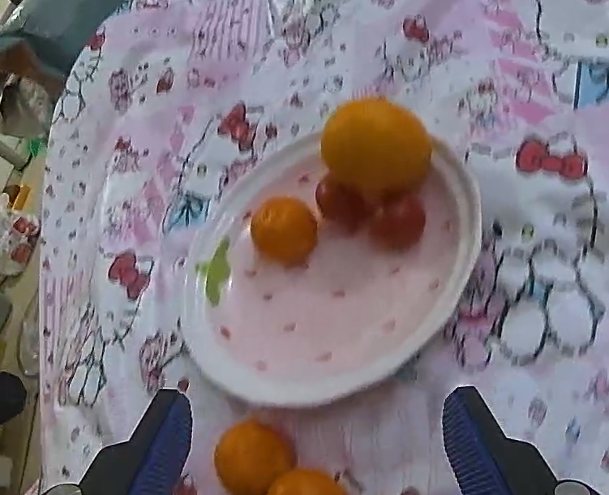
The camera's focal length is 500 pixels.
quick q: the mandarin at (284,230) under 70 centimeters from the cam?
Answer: Yes
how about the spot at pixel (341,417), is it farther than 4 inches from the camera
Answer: Yes
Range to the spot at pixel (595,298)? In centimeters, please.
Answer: Approx. 20.2 centimeters
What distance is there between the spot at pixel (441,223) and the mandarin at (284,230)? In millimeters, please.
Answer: Approx. 96 millimeters
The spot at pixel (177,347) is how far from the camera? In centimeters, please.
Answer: Approx. 33.0 centimeters
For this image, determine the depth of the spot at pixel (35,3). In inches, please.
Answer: Approx. 19.9 inches
